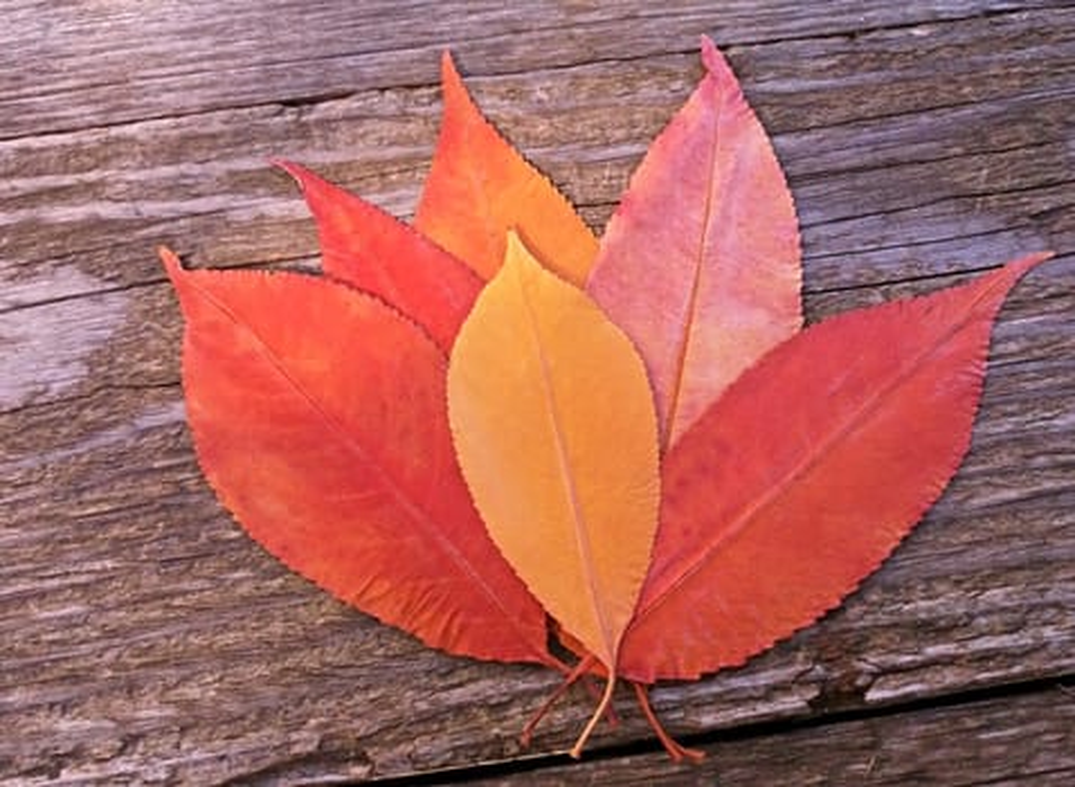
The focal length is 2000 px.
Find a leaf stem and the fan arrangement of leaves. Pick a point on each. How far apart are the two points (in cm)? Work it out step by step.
Leaf stem: at (556, 698), depth ≈ 31.6 cm
Fan arrangement of leaves: at (581, 405), depth ≈ 30.9 cm
Difference in the image plane ≈ 4.6 cm
Depth difference = 31.6 - 30.9 = 0.7 cm
Straight-line distance = sqrt(difference in the image plane^2 + depth difference^2) = sqrt(4.6^2 + 0.7^2) = 4.7 cm
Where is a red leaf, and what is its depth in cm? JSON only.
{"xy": [810, 475], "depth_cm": 31.0}
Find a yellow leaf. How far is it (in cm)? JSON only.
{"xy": [556, 446], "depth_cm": 30.7}
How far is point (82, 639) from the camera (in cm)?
32.2
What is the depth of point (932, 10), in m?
0.361
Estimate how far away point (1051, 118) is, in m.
0.353
